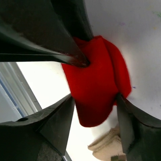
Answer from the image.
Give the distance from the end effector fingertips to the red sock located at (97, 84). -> 3.0 centimetres.
